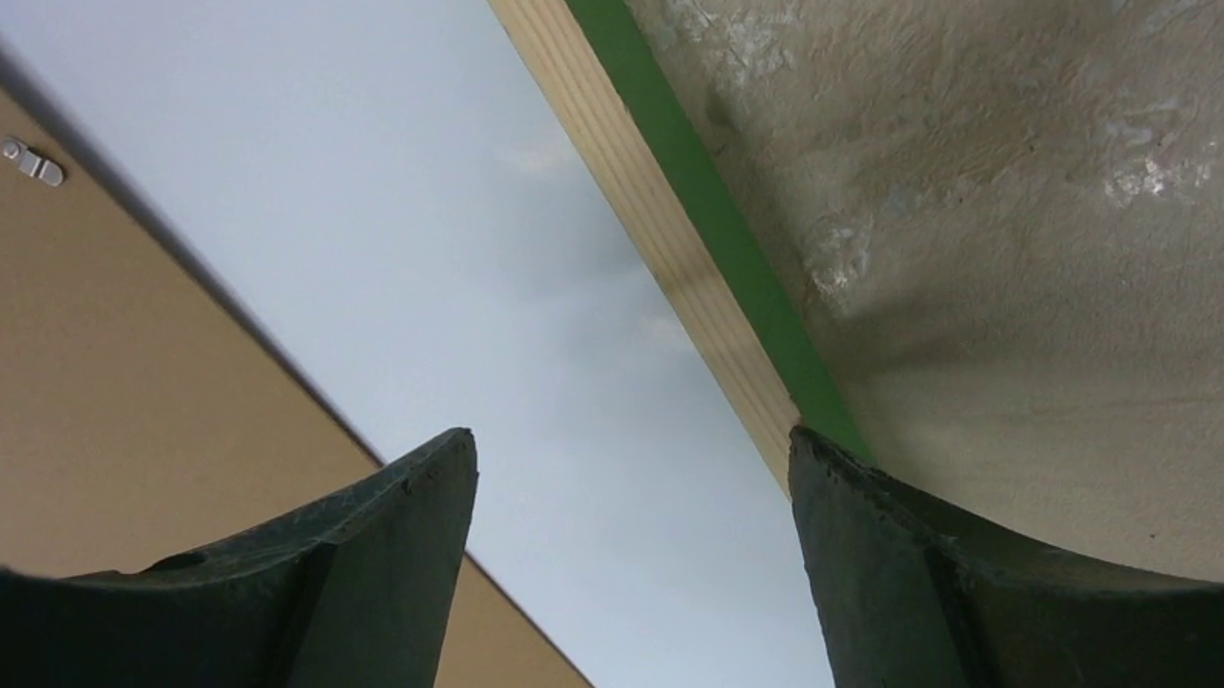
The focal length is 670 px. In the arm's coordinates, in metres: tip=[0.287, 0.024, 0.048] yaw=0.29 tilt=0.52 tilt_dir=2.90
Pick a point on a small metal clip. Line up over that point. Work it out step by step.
Small metal clip: pixel (37, 167)
Spot straight below the gripper: (693, 359)
Offset right in the image: about -0.259 m
Offset up in the image: about 0.019 m
Image right, in the arm's axes = (cos(yaw), sin(yaw)) = (cos(0.29), sin(0.29)) = (0.958, 0.286)
Image up, in the arm's axes = (-sin(yaw), cos(yaw)) = (-0.286, 0.958)
Move = offset right * image right + offset up * image up = -0.259 * (0.958, 0.286) + 0.019 * (-0.286, 0.958) = (-0.254, -0.056) m
New position = tip + move = (0.287, 0.024) + (-0.254, -0.056) = (0.033, -0.032) m
Length of the move = sqrt((-0.254)^2 + (-0.056)^2) = 0.260 m
Lined up to begin with (within 0.02 m)? 0.260 >= 0.02, so no
